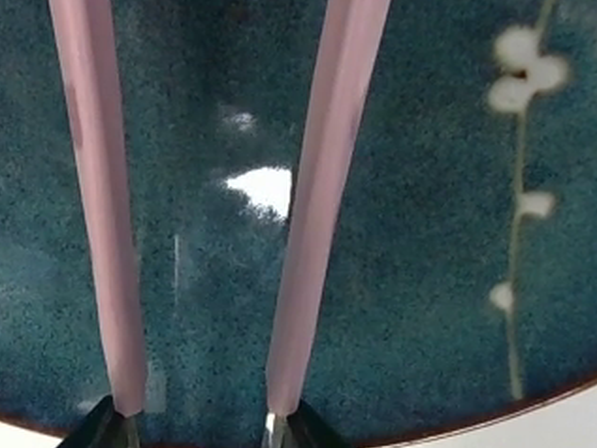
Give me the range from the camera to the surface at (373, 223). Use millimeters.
It's about 147 mm away.
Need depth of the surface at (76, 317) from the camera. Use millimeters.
Its depth is about 157 mm.
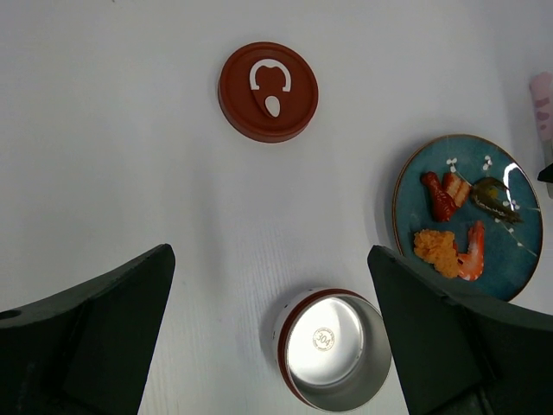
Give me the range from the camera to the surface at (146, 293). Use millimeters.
It's about 117 mm away.
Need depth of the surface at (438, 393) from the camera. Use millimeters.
Its depth is about 89 mm.
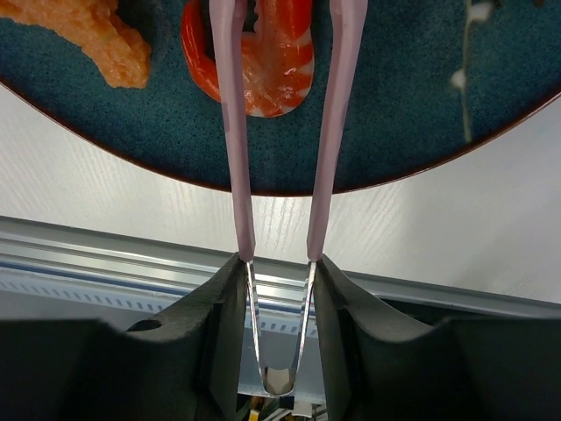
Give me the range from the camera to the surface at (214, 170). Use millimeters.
It's about 152 mm away.
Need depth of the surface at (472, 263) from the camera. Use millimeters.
Its depth is about 242 mm.
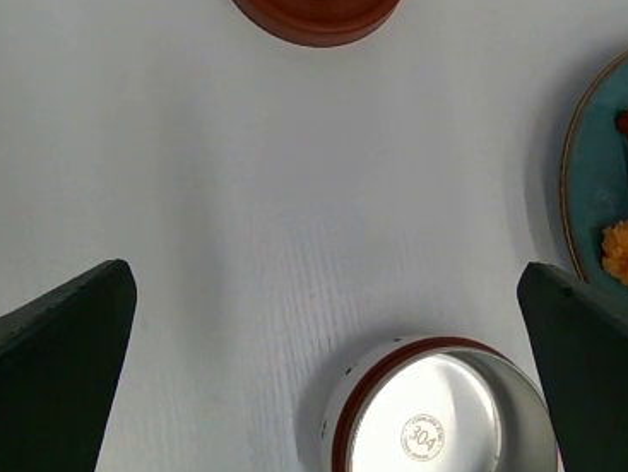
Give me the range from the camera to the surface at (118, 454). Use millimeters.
It's about 341 mm away.
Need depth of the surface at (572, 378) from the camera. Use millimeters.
Its depth is about 122 mm.
